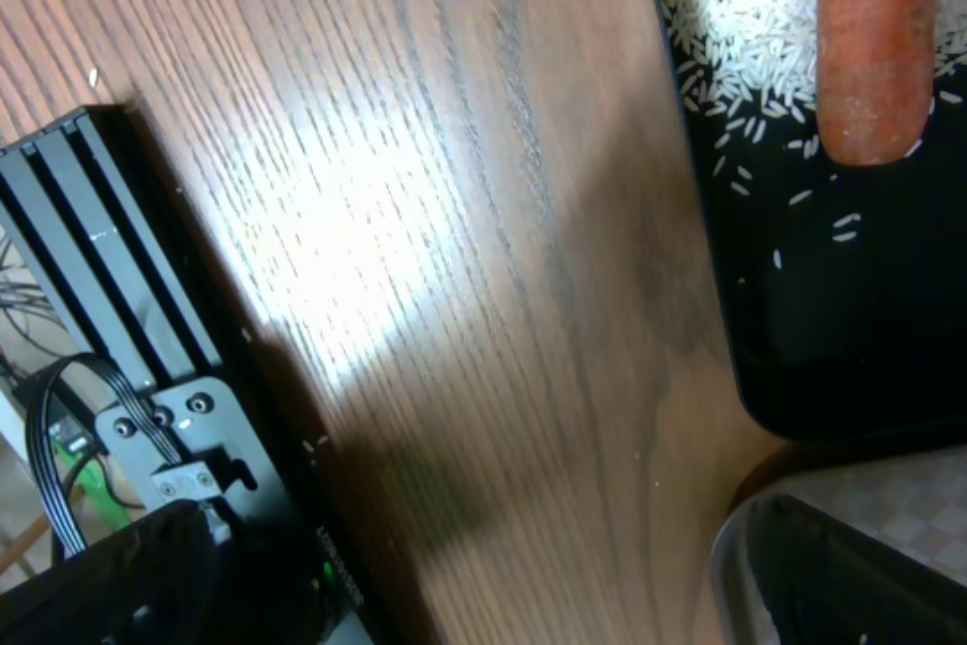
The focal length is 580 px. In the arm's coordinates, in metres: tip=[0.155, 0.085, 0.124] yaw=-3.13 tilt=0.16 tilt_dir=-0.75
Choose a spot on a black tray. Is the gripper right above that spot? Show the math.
Black tray: at (887, 334)
Spot straight below the gripper: (514, 290)
Offset right in the image ≈ 0.135 m
Offset up in the image ≈ -0.009 m
Image right, in the arm's axes = (cos(yaw), sin(yaw)) = (cos(-3.13), sin(-3.13)) = (-1.000, -0.012)
Image up, in the arm's axes = (-sin(yaw), cos(yaw)) = (0.012, -1.000)
Move = offset right × image right + offset up × image up = 0.135 × (-1.000, -0.012) + (-0.009) × (0.012, -1.000) = (-0.135, 0.007) m
Goal = tip + move = (0.155, 0.085) + (-0.135, 0.007) = (0.020, 0.092) m
Length of the move = √((-0.135)² + 0.007²) = 0.135 m
Lined up (within 0.02 m)? 0.135 ≥ 0.02, so no
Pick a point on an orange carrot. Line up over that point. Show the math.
Orange carrot: at (874, 33)
Spot straight below the gripper: (514, 290)
Offset right in the image ≈ 0.097 m
Offset up in the image ≈ 0.086 m
Image right, in the arm's axes = (cos(yaw), sin(yaw)) = (cos(-3.13), sin(-3.13)) = (-1.000, -0.012)
Image up, in the arm's axes = (-sin(yaw), cos(yaw)) = (0.012, -1.000)
Move = offset right × image right + offset up × image up = 0.097 × (-1.000, -0.012) + 0.086 × (0.012, -1.000) = (-0.096, -0.087) m
Goal = tip + move = (0.155, 0.085) + (-0.096, -0.087) = (0.059, -0.002) m
Length of the move = √((-0.096)² + (-0.087)²) = 0.130 m
Lined up before the move (within 0.02 m)? 0.130 ≥ 0.02, so no
